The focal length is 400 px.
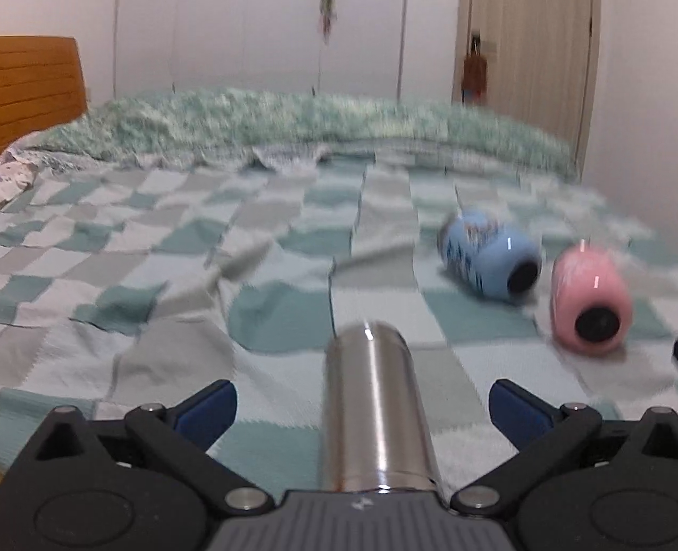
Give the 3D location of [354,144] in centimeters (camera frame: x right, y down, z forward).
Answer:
(3.8, -33.3, 97.5)

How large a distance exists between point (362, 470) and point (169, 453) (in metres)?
0.12

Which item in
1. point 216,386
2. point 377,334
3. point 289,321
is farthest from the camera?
point 289,321

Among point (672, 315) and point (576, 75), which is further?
point (576, 75)

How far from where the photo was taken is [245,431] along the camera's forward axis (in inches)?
9.57

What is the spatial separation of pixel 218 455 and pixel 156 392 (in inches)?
3.13

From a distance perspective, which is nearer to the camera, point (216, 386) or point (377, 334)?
point (216, 386)

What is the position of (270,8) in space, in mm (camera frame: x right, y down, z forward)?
(-394, -1454, 1793)

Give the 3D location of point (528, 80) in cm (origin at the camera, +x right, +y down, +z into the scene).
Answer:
(107.0, -114.1, 190.9)

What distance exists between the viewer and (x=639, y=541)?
36 mm

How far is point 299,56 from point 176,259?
184.9 cm

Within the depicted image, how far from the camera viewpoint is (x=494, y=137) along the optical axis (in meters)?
1.00

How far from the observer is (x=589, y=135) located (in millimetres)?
2019

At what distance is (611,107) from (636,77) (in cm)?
29.2

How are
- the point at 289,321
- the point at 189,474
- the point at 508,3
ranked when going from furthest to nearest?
the point at 508,3, the point at 289,321, the point at 189,474

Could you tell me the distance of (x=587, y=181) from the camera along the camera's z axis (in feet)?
6.92

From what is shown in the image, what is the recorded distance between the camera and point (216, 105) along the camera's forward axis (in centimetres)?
111.6

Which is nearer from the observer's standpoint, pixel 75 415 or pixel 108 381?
pixel 75 415

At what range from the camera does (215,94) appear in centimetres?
115.1

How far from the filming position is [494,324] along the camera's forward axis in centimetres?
36.7

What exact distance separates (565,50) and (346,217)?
7.097ft

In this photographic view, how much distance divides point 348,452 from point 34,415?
23.9 centimetres

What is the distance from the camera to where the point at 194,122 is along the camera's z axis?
107.0 cm
